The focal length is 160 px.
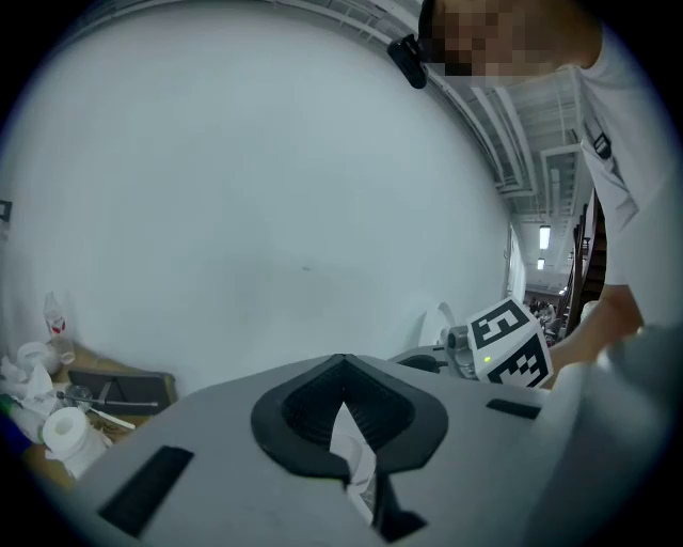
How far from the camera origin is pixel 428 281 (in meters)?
0.766

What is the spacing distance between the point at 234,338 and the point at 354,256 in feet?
1.504

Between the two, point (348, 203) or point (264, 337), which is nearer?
point (264, 337)

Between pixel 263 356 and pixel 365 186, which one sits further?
pixel 365 186

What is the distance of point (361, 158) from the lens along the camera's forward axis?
53.0 centimetres

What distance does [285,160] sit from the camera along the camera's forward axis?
1.361 feet

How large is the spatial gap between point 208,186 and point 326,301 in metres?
0.488

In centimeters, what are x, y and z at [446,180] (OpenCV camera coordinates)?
(63.6, -57.8, 80.6)

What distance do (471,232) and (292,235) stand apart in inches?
48.94

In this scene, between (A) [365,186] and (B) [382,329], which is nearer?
(A) [365,186]

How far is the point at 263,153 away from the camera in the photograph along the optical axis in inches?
15.04

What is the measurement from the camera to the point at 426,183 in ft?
2.329

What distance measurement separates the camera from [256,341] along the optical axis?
42.6cm

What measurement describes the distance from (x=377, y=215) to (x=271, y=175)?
38.7cm

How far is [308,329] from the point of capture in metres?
0.499

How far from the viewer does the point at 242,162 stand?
0.361 m

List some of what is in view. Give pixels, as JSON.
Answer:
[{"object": "seat", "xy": [288, 436]}]

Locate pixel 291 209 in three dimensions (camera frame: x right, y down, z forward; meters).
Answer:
(-0.149, -0.189, 0.443)
